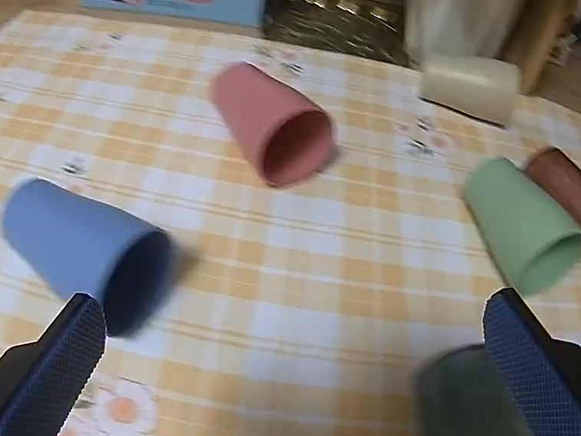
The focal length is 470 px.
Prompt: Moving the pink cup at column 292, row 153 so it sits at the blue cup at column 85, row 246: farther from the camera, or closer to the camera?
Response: closer

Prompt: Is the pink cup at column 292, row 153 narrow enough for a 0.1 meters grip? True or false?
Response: True.

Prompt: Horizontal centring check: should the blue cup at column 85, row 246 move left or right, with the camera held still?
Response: right

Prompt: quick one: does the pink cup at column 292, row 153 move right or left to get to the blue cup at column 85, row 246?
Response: left

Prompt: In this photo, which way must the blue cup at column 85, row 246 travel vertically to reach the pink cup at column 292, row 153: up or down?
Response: up

